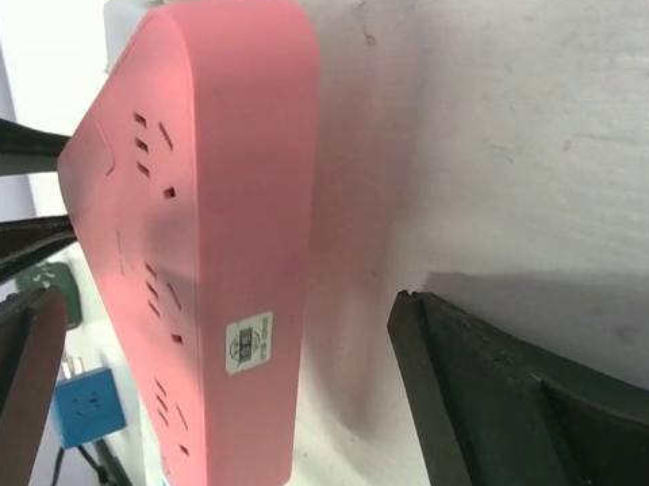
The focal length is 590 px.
**Question:** What's the camera's distance to point (579,320)?
(A) 12.1 cm
(B) 56.7 cm
(C) 26.2 cm
(D) 5.6 cm
**Answer:** A

**Question:** What's the camera's distance to point (308,37)?
(A) 32.3 cm
(B) 11.6 cm
(C) 6.9 cm
(D) 19.3 cm
**Answer:** B

**Question:** What's the camera's distance to point (553,326)?
(A) 4.6 cm
(B) 12.6 cm
(C) 7.6 cm
**Answer:** B

**Question:** What's the camera's distance to point (480,37)?
(A) 12.2 cm
(B) 20.9 cm
(C) 4.2 cm
(D) 7.2 cm
**Answer:** A

**Question:** What's the camera's distance to point (152,85)?
(A) 25.2 cm
(B) 52.6 cm
(C) 12.1 cm
(D) 5.8 cm
**Answer:** C

